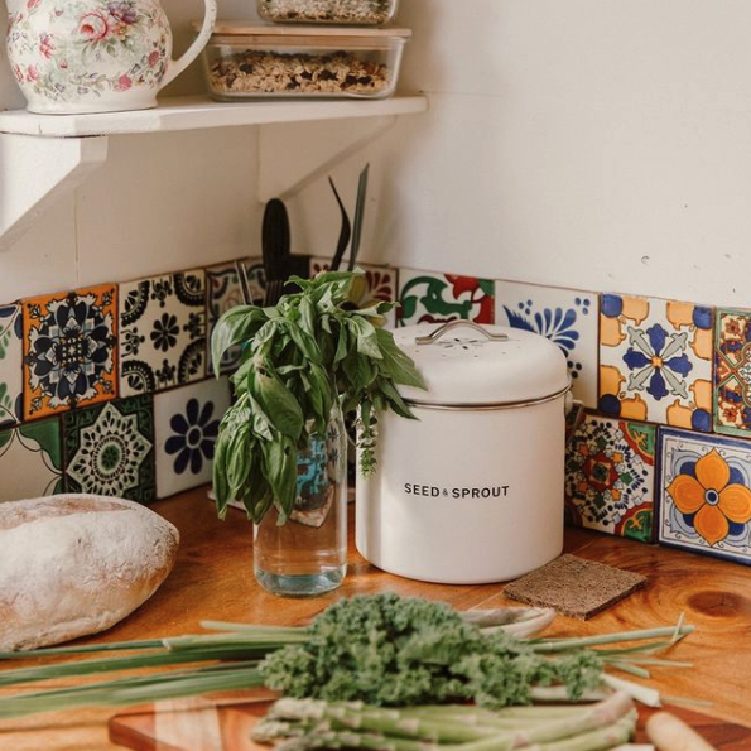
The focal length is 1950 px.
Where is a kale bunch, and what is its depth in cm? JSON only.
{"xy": [419, 659], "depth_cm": 158.1}
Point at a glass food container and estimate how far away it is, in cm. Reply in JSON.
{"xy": [302, 62], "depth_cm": 193.2}
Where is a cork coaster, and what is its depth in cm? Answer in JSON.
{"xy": [574, 586], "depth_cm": 186.1}
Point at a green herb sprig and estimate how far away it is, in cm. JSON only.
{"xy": [301, 385], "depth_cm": 178.8}
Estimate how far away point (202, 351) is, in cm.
213.0
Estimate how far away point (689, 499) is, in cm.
195.5
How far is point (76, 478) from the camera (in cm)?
200.2
